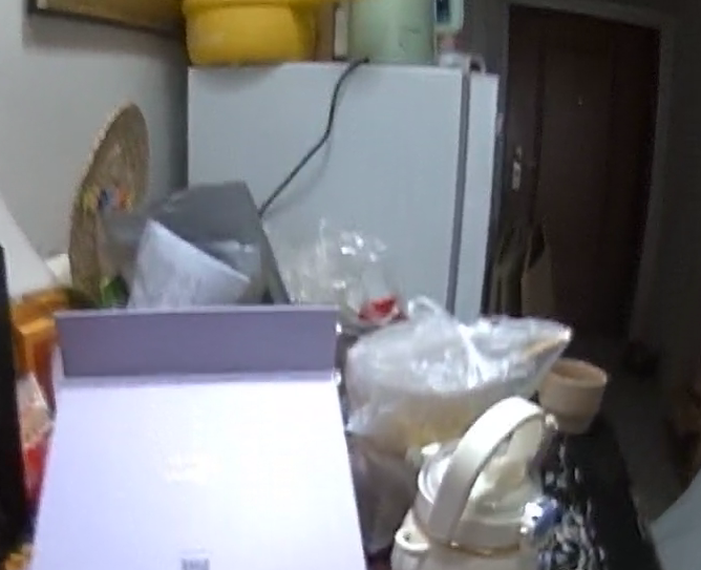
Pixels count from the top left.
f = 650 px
Q1. what depth is pixel column 291, row 13 at
A1. Around 98.5 centimeters

Q2. depth from camera for pixel column 42, row 197
A2. Around 80.2 centimeters

Q3. Is the distance from the camera to pixel column 208, row 471 smaller than the distance from the camera to pixel column 618, row 405? Write 1 for yes and 0 for no.
A3. 1

Q4. Depth check: which is nearer the camera, pixel column 448, row 246 or pixel column 682, row 150?
A4. Pixel column 448, row 246

Q5. how far away is pixel column 449, row 531 from the camera in this shot
A5. Around 34.8 centimeters

Q6. Judging from the image, how far is pixel column 618, row 405 from pixel column 208, row 471?
A6. Around 280.4 centimeters

